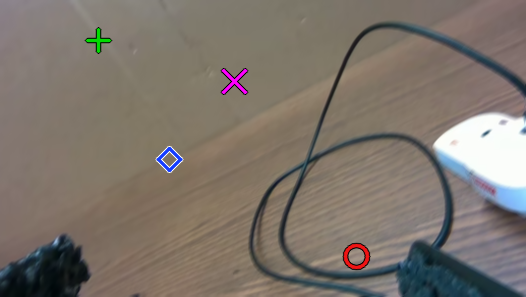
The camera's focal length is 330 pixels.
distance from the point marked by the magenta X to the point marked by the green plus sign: 26.3 cm
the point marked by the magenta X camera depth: 61.8 cm
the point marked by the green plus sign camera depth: 58.7 cm
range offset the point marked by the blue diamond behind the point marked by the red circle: 41.1 cm
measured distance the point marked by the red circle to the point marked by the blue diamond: 50.3 cm
